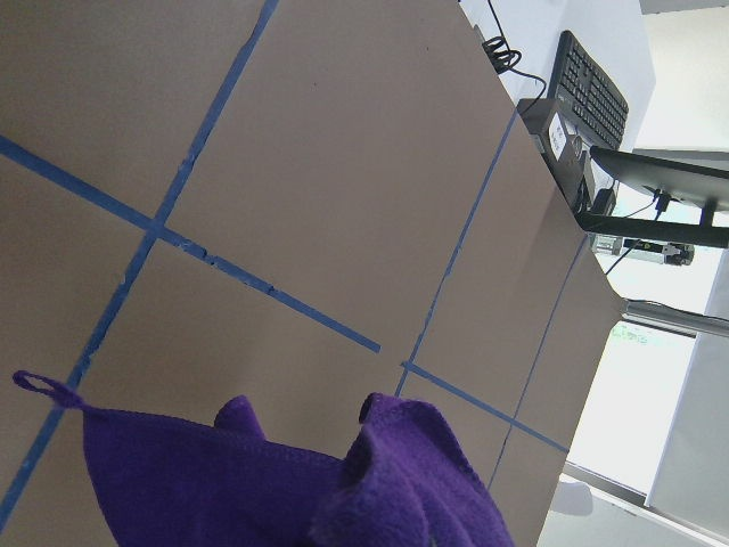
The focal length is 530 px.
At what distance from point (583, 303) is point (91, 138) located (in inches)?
41.37

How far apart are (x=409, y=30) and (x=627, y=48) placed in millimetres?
997

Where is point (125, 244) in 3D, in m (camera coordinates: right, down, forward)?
(-0.173, -0.023, 0.383)

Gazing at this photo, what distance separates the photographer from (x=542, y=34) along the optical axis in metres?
0.968

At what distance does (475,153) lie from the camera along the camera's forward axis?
70.7 centimetres

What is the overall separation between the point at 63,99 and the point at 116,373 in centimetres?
19.5

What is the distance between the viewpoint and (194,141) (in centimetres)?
40.7

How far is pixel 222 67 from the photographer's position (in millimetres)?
413

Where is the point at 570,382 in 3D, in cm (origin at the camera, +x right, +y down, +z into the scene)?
(46.1, 23.7, 119.1)

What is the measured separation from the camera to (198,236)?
0.426 m

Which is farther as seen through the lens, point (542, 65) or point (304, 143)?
point (542, 65)

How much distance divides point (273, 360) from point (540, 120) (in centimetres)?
68.1

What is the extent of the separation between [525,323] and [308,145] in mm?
599

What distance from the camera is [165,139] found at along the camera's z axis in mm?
390

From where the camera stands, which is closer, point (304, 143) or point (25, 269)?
point (25, 269)

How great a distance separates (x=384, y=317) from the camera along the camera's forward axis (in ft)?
2.070

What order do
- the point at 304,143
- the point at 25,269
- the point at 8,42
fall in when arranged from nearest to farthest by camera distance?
the point at 8,42 < the point at 25,269 < the point at 304,143

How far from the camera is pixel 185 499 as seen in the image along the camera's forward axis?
22.9cm

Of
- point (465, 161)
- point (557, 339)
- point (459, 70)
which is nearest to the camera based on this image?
point (459, 70)

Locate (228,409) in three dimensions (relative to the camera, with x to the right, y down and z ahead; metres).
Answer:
(-0.073, 0.071, 0.285)

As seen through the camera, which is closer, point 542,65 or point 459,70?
point 459,70

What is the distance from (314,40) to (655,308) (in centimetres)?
117.5

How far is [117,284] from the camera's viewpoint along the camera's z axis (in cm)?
38.4
